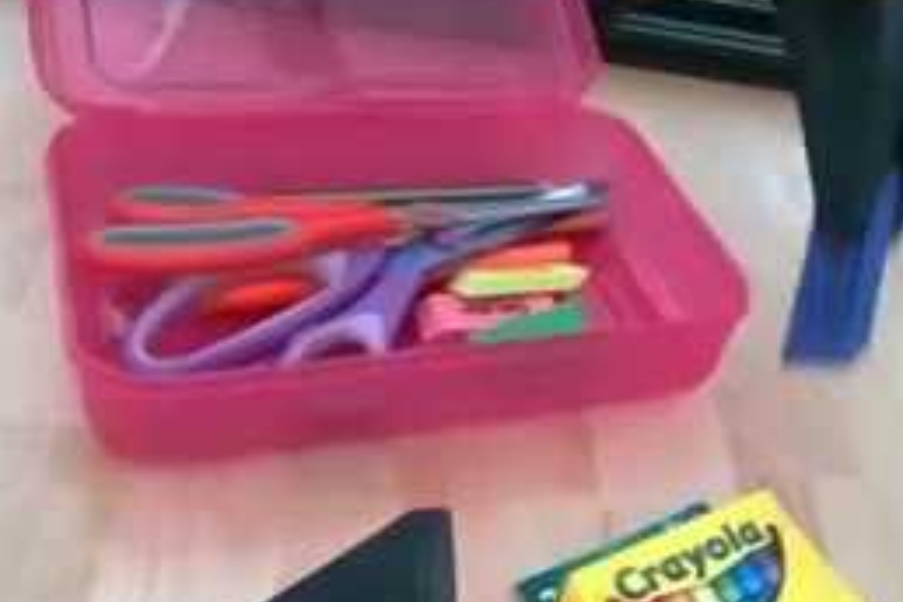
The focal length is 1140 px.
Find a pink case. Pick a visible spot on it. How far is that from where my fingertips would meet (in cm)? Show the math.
Where the fingertips would meet: pixel (723, 565), depth ≈ 11.0 cm
Pink case: pixel (309, 26), depth ≈ 44.0 cm
Forward = object depth - fingertip depth = 44.0 - 11.0 = 33.0 cm
Right of the fingertips ≈ -13.0 cm
Down from the fingertips ≈ -15.2 cm
Straight-line distance = √(forward² + right² + down²) = √(33.0² + (-13.0)² + (-15.2)²) = 38.6 cm
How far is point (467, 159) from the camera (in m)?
0.454
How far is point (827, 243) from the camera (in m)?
0.265
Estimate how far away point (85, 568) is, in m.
0.297
